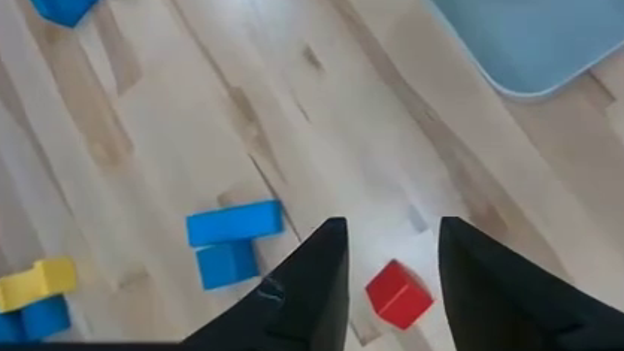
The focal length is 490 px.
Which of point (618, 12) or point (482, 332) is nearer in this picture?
point (482, 332)

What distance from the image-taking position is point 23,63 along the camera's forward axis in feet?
1.594

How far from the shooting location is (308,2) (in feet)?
1.217

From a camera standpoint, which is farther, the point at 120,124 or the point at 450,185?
the point at 120,124

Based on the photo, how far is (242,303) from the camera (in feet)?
0.226

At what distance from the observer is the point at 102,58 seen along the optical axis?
1.469ft

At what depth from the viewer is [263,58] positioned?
0.384 meters

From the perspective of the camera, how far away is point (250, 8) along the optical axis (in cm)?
39.1

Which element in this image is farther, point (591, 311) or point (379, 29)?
point (379, 29)

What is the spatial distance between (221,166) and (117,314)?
0.526 ft

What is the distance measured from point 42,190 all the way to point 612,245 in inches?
18.59

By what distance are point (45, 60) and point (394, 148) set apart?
0.348m

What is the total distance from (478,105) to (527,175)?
0.057m

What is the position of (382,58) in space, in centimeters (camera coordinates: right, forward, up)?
(5.2, 34.6, 8.5)

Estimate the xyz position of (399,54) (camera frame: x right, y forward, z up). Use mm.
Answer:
(63, 341, 87)

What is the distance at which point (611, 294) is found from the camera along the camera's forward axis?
283mm

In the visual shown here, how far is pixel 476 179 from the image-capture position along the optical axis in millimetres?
317

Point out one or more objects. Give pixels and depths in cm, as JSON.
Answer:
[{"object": "red cube", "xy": [399, 294], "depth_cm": 31.8}]
